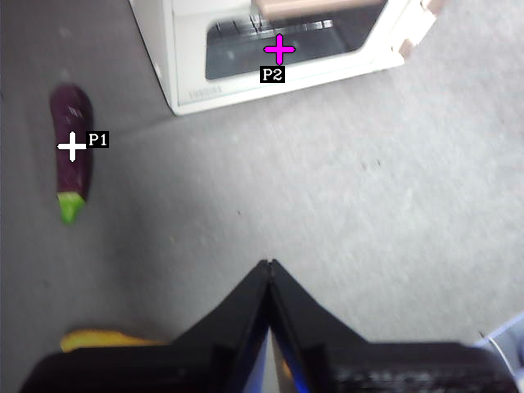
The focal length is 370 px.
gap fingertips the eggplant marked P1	386 millimetres
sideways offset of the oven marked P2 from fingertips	14 millimetres to the right
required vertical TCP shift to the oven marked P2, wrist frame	81 millimetres up
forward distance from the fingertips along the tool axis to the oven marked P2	404 millimetres
